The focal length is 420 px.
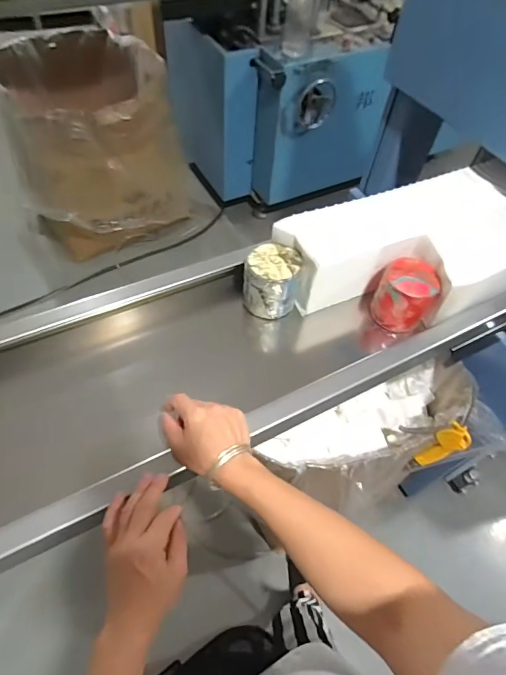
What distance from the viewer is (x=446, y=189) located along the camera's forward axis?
0.742 m

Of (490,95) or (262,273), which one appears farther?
(490,95)

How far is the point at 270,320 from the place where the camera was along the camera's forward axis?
2.306 ft

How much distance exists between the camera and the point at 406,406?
3.321ft

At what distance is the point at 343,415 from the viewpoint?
97.5cm

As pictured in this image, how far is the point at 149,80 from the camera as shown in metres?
1.711

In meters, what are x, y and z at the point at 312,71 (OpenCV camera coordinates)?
(0.223, -0.997, 1.577)

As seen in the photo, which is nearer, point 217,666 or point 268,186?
point 217,666

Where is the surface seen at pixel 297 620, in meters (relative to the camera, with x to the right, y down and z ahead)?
(0.074, 0.473, 0.698)

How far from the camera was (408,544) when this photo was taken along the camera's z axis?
55.86 inches

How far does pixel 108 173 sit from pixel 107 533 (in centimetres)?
144.8

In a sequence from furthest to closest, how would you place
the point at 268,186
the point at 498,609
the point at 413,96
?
the point at 268,186
the point at 498,609
the point at 413,96

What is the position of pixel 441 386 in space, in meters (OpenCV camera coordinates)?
(0.431, 0.112, 0.958)

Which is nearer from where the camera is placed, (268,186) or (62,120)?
(62,120)

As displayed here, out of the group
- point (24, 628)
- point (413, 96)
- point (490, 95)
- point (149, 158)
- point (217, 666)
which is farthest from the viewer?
point (149, 158)

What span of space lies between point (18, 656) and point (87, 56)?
82.21 inches

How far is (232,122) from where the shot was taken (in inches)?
68.32

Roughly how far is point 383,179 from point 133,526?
92.9 centimetres

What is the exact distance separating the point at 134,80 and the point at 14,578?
6.366ft

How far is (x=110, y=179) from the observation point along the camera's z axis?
1.602 m

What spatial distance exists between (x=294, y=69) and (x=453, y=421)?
1345mm

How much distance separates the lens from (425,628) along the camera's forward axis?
323 millimetres

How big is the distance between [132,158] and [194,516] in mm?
1300
